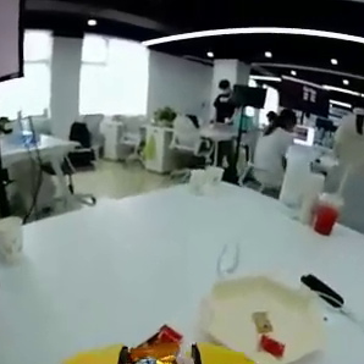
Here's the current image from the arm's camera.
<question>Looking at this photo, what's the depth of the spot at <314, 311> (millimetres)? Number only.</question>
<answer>375</answer>
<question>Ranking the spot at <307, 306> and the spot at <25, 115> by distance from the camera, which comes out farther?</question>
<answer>spot at <25, 115></answer>
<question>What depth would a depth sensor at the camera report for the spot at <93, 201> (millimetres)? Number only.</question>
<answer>2755</answer>
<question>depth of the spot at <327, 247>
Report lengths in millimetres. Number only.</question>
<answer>677</answer>
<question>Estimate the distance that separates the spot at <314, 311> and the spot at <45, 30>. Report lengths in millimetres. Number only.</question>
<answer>5378</answer>
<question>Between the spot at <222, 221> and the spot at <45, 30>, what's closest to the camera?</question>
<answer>spot at <222, 221></answer>
